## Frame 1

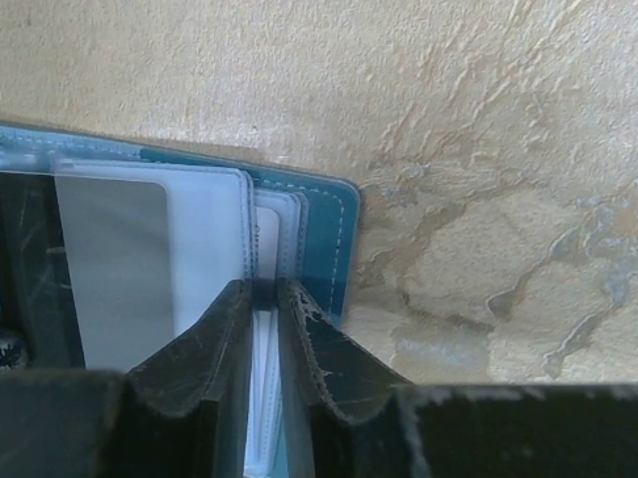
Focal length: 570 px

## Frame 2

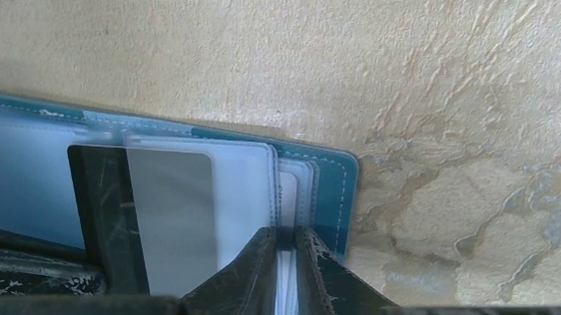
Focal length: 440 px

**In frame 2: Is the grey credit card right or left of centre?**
Left.

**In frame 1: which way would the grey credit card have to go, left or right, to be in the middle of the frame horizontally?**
Right.

